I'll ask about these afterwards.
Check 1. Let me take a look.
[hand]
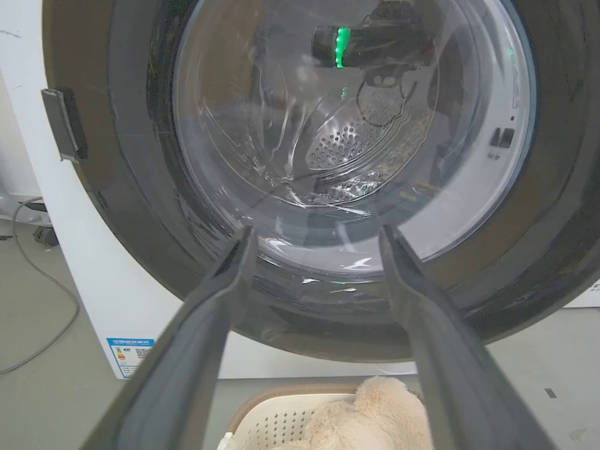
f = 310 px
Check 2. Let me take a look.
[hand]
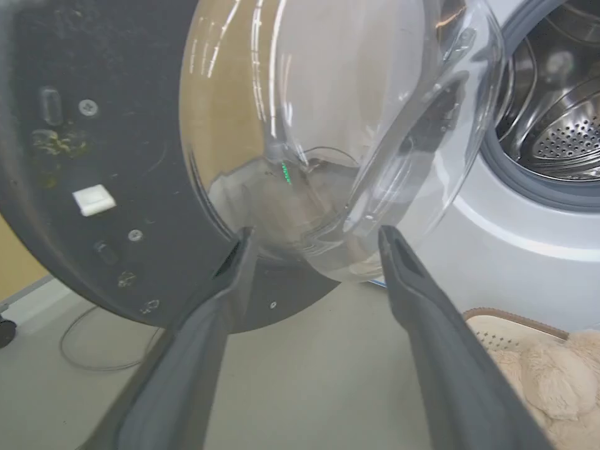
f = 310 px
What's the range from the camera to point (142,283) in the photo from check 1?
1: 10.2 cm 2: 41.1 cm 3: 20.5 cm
2
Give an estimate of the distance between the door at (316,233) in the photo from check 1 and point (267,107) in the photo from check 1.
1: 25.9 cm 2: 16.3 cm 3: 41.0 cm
2
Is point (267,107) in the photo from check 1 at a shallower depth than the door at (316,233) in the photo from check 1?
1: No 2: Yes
2
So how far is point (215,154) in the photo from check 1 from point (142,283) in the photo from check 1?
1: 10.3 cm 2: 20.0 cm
2
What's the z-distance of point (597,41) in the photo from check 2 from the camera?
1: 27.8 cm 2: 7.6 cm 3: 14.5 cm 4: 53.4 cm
4
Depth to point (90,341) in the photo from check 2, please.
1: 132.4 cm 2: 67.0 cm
2
